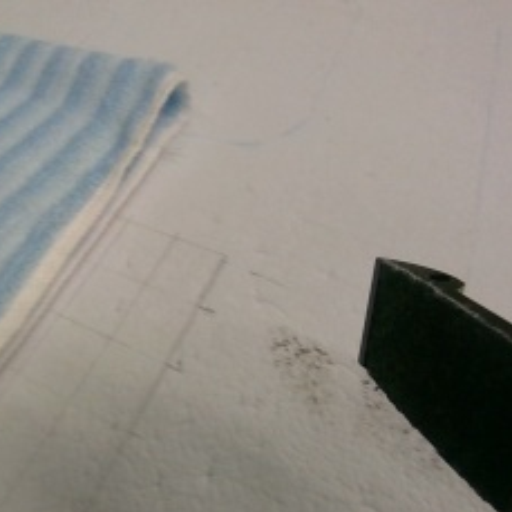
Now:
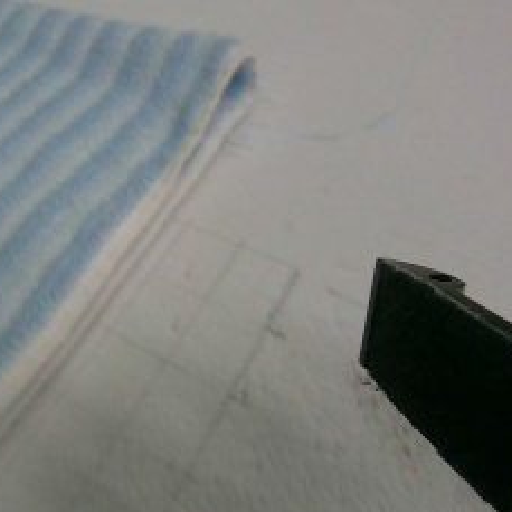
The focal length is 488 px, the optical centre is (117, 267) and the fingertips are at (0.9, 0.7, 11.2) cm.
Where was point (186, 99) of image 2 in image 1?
[128, 115]
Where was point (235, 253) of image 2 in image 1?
[171, 244]
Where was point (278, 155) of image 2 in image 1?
[208, 162]
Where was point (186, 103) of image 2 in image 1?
[128, 119]
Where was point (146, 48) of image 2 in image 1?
[93, 71]
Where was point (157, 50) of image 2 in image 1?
[103, 73]
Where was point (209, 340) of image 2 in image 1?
[148, 319]
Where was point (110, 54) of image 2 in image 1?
[60, 76]
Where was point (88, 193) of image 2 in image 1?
[39, 198]
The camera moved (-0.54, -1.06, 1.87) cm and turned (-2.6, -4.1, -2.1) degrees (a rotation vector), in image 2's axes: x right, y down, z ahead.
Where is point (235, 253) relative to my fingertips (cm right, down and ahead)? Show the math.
In image 1: (171, 244)
Lens distortion: small
Corrected for the turn = (171, 244) rotated by (2.6, 4.1, 2.1) degrees = (208, 224)
Disparity in y = 224 - 253 = -29 px
Pixels from centre = 224 - 267 = -43 px
Depth = (focal length · move down - pixels from centre · move ahead) / disparity = (488 · (-1.06) - (-43) · 1.87) / (-29) = (-517.28 - (-80.41)) / (-29) = -436.87 / (-29) = 15.1 cm
Right of the camera = (x - centre x) · depth / focal length = (235 - 117) · 15.1 / 488 = 3.7 cm
Down from the camera = (y - centre y) · depth / focal length = (253 - 267) · 15.1 / 488 = -0.4 cm
From the fingertips = (right, down, depth) - fingertips = (3.7, -0.4, 15.1) - (0.9, 0.7, 11.2) = (2.8, -1.1, 3.9) cm
Is that point where the fingertips would close? no
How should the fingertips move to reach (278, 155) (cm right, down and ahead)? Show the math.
In image 1: (208, 162)
Lens distortion: small
Corrected for the turn = (208, 162) rotated by (2.6, 4.1, 2.1) degrees = (250, 141)
Disparity in x = 250 - 278 = -28 px
Pixels from centre = 250 - 117 = 133 px
Depth = (focal length · move right - pixels from centre · move ahead) / disparity = (488 · (-0.54) - 133 · 1.87) / (-28) = (-263.52 - 248.71) / (-28) = -512.23 / (-28) = 18.3 cm
Right of the camera = (x - centre x) · depth / focal length = (278 - 117) · 18.3 / 488 = 6.0 cm
Down from the camera = (y - centre y) · depth / focal length = (155 - 267) · 18.3 / 488 = -4.2 cm
From the fingertips = (right, down, depth) - fingertips = (6.0, -4.2, 18.3) - (0.9, 0.7, 11.2) = (5.1, -4.9, 7.1) cm
Is that point where the fingertips would close? no
